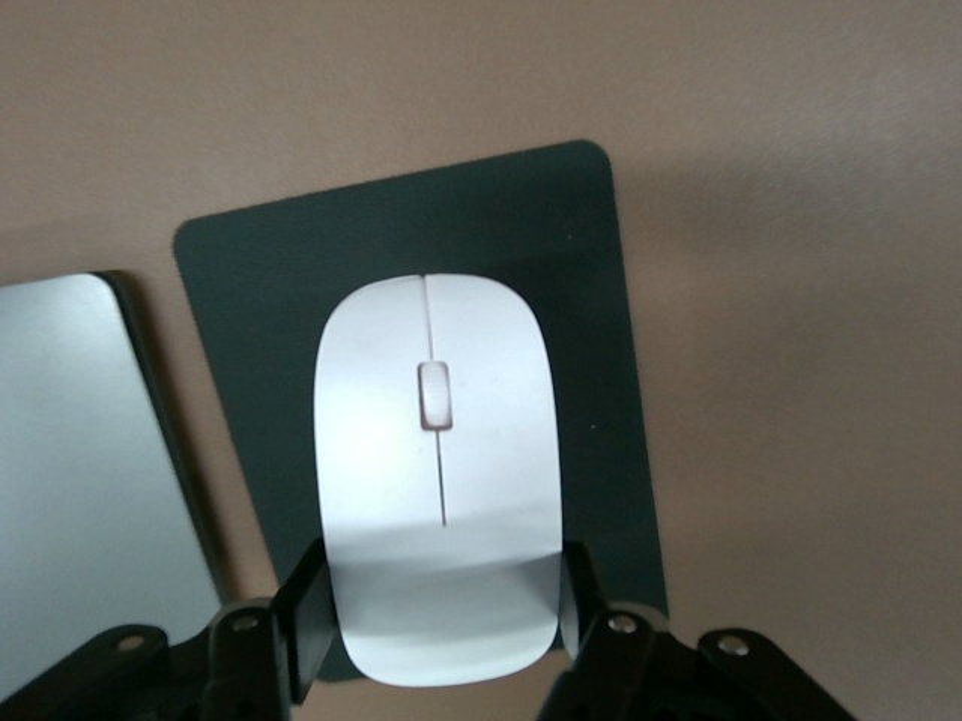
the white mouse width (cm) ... 5.7
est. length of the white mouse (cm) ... 10.6
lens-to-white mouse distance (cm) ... 13.9
